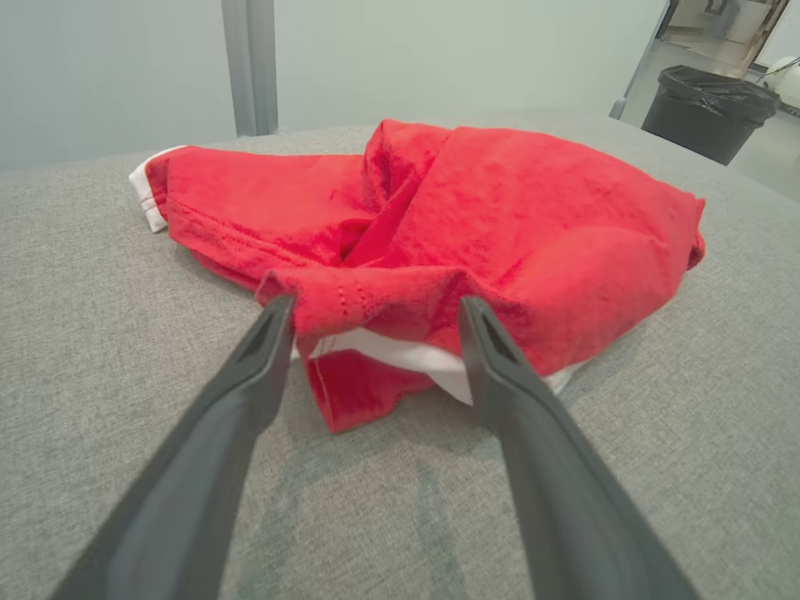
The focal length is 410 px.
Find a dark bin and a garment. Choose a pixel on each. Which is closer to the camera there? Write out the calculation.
Dark bin: pixel (710, 107), depth ~ 92.4 cm
Garment: pixel (499, 215), depth ~ 16.2 cm
Compare the depths: 16.2 < 92.4
Closer to the camera: garment
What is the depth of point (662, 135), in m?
1.041
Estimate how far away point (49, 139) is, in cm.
50.9
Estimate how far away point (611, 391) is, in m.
0.182
